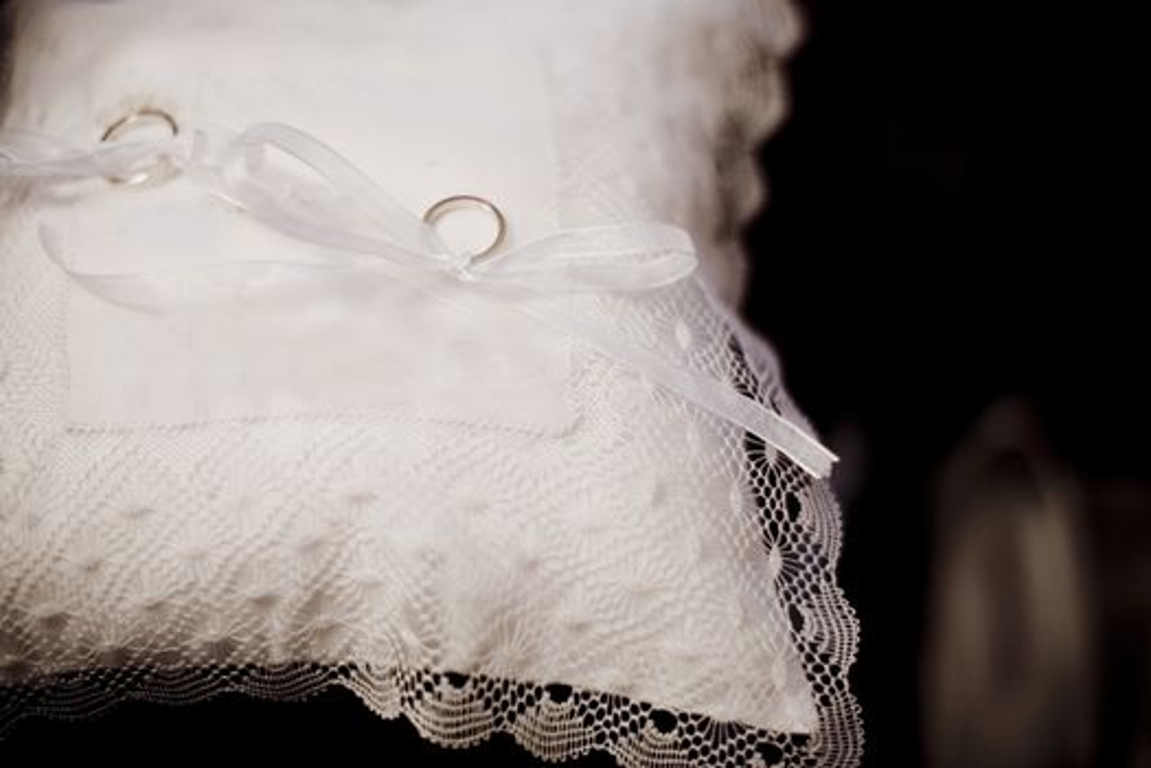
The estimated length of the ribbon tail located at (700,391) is 0.088m.
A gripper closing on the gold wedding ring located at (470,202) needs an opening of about 0.019m.
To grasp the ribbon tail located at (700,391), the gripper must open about 0.008m.
